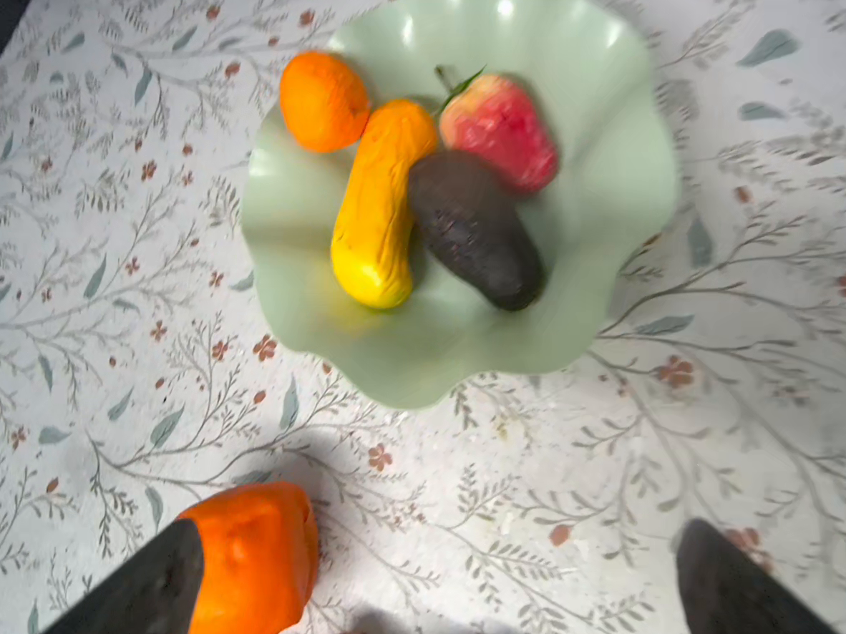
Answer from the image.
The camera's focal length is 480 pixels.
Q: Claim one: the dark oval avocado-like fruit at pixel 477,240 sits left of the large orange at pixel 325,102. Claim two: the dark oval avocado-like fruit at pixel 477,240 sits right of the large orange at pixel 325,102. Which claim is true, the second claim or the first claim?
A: The second claim
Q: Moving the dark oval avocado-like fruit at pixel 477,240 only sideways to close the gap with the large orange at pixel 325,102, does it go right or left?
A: Left
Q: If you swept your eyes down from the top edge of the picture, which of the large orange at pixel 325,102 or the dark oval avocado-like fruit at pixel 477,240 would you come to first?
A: The large orange
